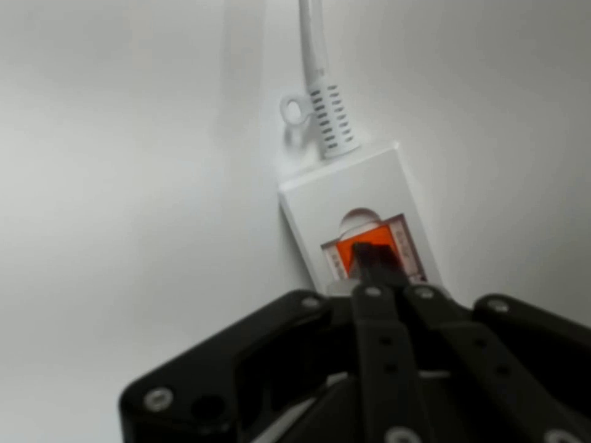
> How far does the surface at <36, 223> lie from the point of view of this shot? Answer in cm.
20.8 cm
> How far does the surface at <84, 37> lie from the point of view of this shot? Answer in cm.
19.3 cm
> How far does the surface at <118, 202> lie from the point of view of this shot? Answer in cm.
20.6 cm
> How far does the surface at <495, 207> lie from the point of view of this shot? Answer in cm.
20.6 cm
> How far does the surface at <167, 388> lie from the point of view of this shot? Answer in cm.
8.8 cm
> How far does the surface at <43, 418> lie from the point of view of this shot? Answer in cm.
22.7 cm
